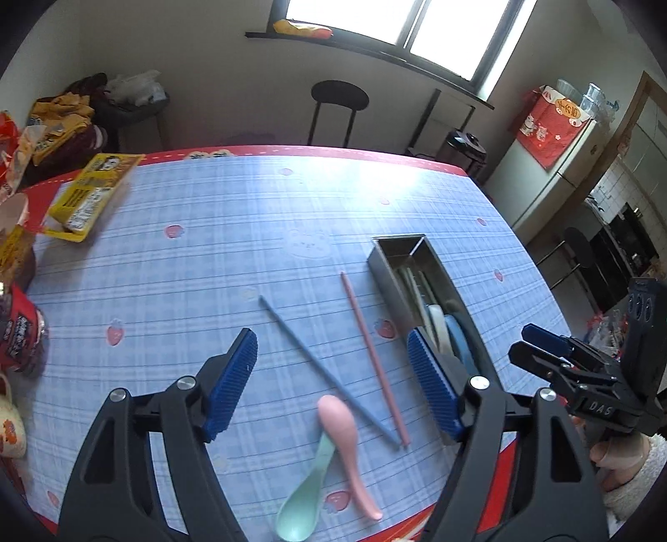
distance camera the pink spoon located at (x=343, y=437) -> 20.0 cm
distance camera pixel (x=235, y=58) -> 73.9 cm
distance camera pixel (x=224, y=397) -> 7.5 cm
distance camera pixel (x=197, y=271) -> 27.9 cm
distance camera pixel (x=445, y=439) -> 22.7 cm
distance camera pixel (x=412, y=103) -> 117.4 cm
